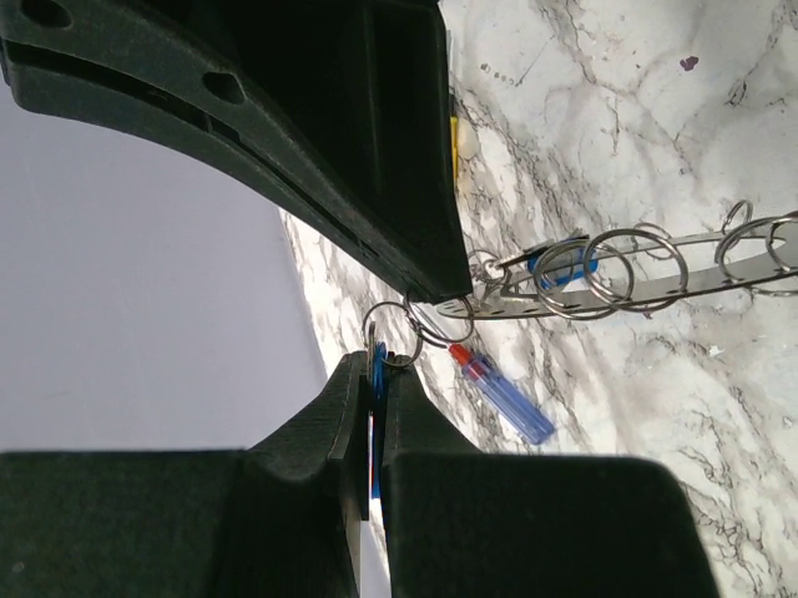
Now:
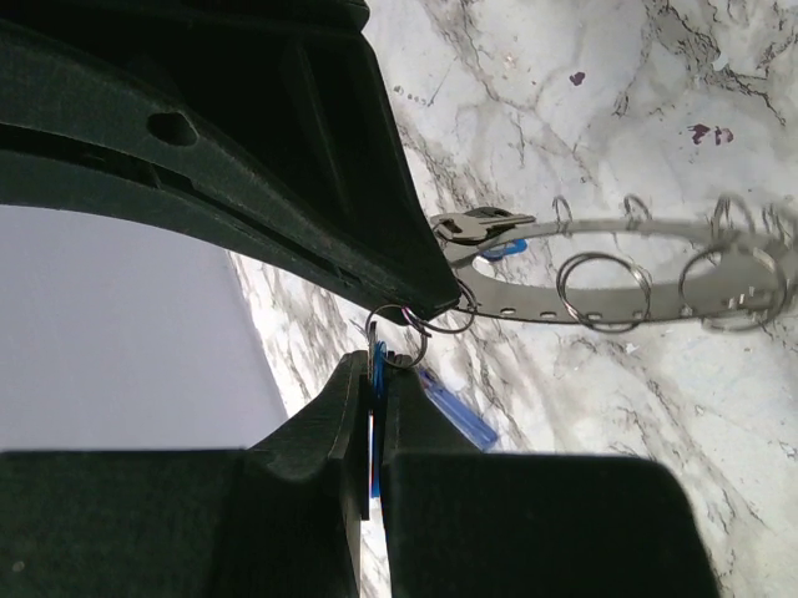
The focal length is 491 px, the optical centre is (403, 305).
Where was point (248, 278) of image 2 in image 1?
[303, 251]
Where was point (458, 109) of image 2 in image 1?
[549, 90]
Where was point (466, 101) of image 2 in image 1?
[559, 83]
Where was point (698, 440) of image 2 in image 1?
[782, 453]
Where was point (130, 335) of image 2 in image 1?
[187, 298]
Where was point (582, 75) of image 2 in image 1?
[695, 60]
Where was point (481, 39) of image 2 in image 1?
[584, 17]
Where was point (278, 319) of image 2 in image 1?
[331, 293]
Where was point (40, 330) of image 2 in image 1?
[105, 286]
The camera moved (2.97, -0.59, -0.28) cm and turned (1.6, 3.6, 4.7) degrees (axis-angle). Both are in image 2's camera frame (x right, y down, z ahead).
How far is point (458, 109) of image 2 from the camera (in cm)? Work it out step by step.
In image 1: (549, 90)
Lens distortion: small
With the camera's turn undone = (549, 90) rotated by (-1.6, -3.6, -4.7) degrees = (498, 100)
Parallax in x = 498 − 458 = 40 px
Pixels from centre = 498 − 403 = 95 px
Depth = (focal length × move right − pixels from centre × move ahead) ÷ parallax = (491 × 2.97 − 95 × (-0.28)) ÷ 40 = (1458.27 − (-26.6)) ÷ 40 = 1484.87 ÷ 40 = 37.1 cm
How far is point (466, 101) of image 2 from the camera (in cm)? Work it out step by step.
In image 1: (559, 83)
Lens distortion: small
With the camera's turn undone = (559, 83) rotated by (-1.6, -3.6, -4.7) degrees = (507, 92)
Parallax in x = 507 − 466 = 41 px
Pixels from centre = 507 − 403 = 104 px
Depth = (focal length × move right − pixels from centre × move ahead) ÷ parallax = (491 × 2.97 − 104 × (-0.28)) ÷ 41 = (1458.27 − (-29.12)) ÷ 41 = 1487.39 ÷ 41 = 36.3 cm
